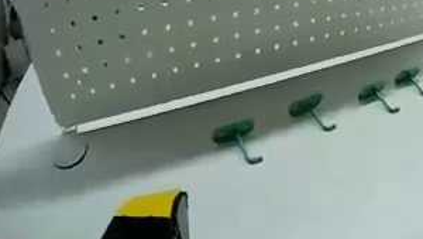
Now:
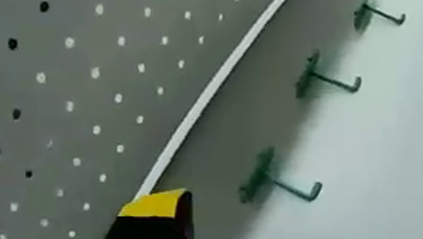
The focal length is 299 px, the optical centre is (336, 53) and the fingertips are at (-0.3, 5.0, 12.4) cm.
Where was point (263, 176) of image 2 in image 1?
[235, 137]
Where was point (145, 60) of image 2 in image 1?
[220, 37]
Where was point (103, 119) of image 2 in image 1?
[178, 48]
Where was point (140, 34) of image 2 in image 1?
[225, 22]
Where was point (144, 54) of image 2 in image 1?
[221, 34]
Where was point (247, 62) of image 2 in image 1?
[273, 86]
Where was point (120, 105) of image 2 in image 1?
[191, 49]
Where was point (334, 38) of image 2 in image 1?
[340, 100]
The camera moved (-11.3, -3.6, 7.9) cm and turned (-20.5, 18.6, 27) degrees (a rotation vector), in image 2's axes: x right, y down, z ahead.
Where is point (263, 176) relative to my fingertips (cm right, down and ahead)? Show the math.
Match in image 1: (235, 137)
Lens distortion: noticeable, but triangulation still works here
Corrected for the turn = (235, 137) rotated by (20.5, -18.6, -27) degrees = (156, 99)
Parallax in x = 156 - 263 = -107 px
Pixels from centre = 156 - 336 = -180 px
Depth = (focal length * move right - pixels from centre * move ahead) / parallax = (299 * (-11.3) - (-180) * 7.9) / (-107) = (-3378.7 - (-1422)) / (-107) = -1956.7 / (-107) = 18.3 cm
Right of the camera ~ -4.8 cm
Down from the camera ~ 8.2 cm
From the fingertips = (right, down, depth) - fingertips = (-4.8, 8.2, 18.3) - (-0.3, 5.0, 12.4) = (-4.5, 3.2, 5.9) cm
Would the fingertips close on that exact spot? no
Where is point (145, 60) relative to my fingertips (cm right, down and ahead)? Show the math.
Match in image 1: (220, 37)
Lens distortion: too large to triangulate
Estimated depth ~ 16.8 cm
Right of the camera ~ -12.6 cm
Down from the camera ~ 0.5 cm
From the fingertips = (right, down, depth) - fingertips = (-12.6, 0.5, 16.8) - (-0.3, 5.0, 12.4) = (-12.3, -4.5, 4.4) cm
Would the fingertips close on that exact spot? no
